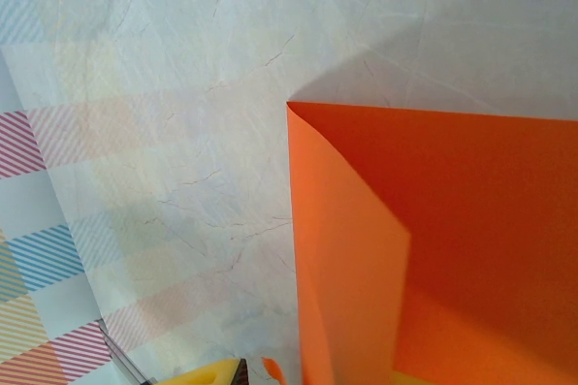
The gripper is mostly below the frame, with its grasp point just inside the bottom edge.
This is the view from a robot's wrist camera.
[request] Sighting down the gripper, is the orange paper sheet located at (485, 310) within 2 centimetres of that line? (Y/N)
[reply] N
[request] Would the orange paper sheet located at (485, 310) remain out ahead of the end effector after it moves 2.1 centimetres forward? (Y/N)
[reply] N
